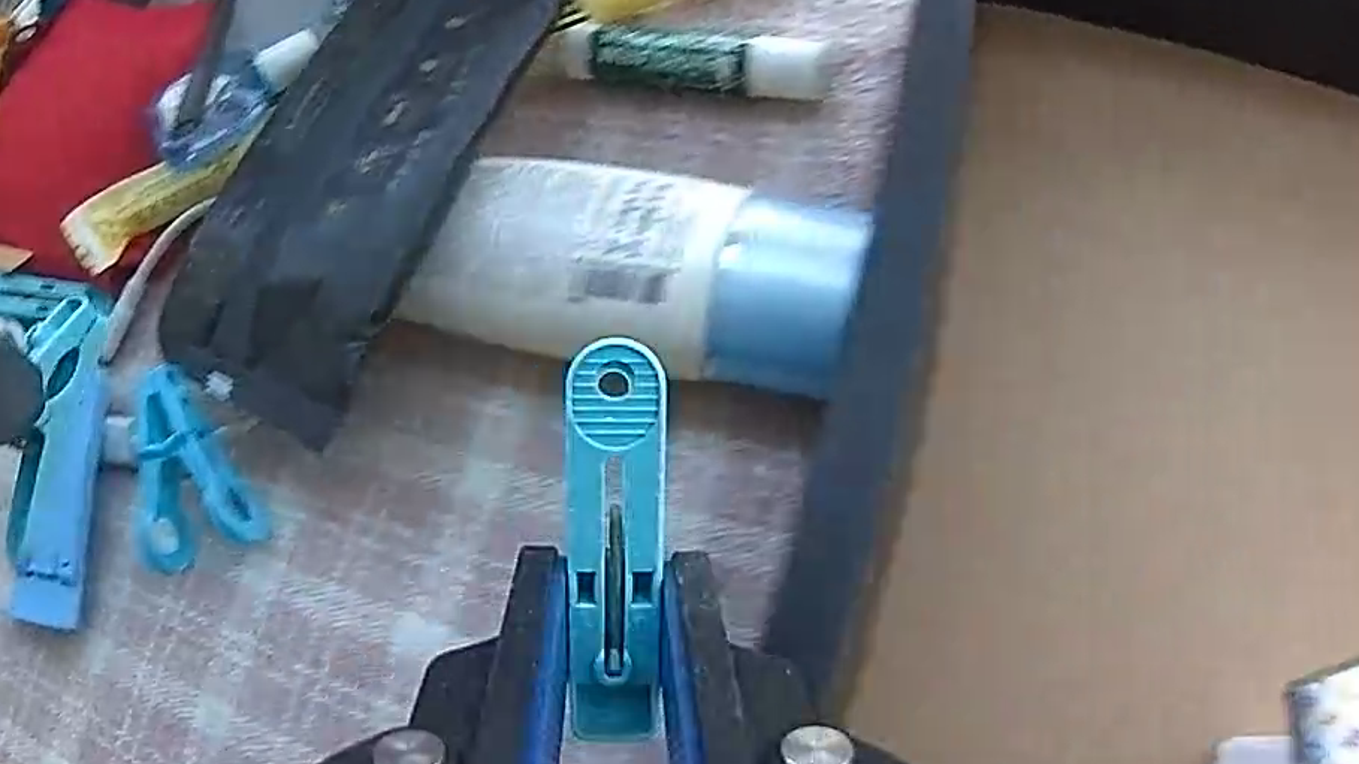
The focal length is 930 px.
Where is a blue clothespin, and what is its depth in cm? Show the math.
Pixel: (613, 395)
Opposite edges: (615, 338), (615, 739)
Size in pixels = 739 - 338 = 401 px
Real size ~ 5.3 cm
Depth = focal length * real size / size in pixels = 930 * 5.3 / 401 = 12.3 cm
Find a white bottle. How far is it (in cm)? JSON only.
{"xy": [547, 260], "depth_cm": 19.7}
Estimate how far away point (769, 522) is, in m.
0.19
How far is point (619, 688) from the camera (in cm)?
11.3
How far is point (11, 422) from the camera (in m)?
0.14
